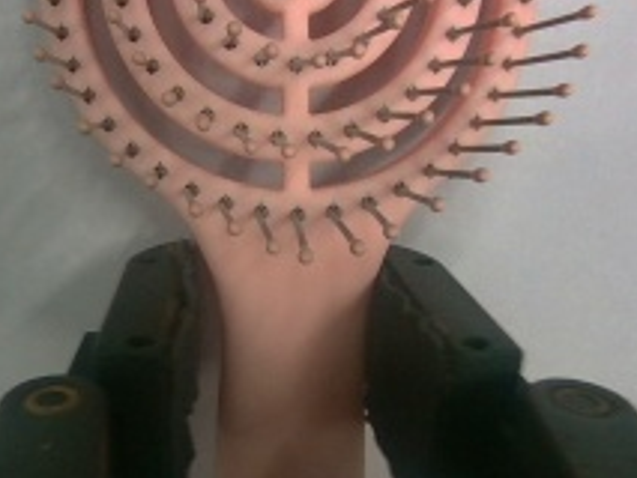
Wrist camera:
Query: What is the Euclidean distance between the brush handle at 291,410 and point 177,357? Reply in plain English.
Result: I get 2.1 cm.
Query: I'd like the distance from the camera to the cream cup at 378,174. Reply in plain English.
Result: No cream cup in view, so I can't say.
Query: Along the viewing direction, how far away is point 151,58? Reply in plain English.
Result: Around 7.8 cm.
